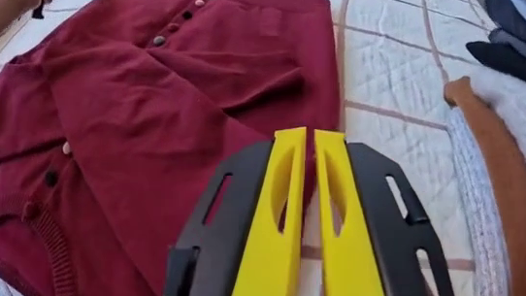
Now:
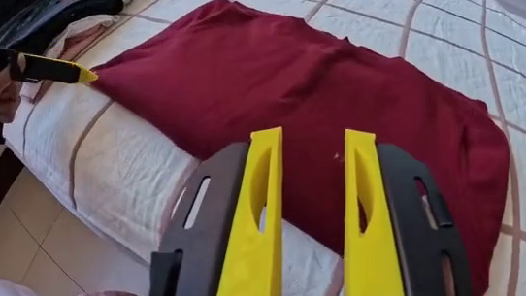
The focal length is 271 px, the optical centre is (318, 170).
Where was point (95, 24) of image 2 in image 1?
out of view
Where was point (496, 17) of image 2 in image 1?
out of view
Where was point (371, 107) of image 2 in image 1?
[147, 128]
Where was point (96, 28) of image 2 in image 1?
out of view
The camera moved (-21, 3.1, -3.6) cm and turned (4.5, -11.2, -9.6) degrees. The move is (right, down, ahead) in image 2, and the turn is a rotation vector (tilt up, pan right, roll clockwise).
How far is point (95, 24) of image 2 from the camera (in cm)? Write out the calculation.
Same point in image 1: out of view, so can't triangulate
Depth by eye ~ 42.6 cm
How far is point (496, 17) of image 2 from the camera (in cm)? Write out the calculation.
Same point in image 1: out of view, so can't triangulate
Depth by eye ~ 71.5 cm
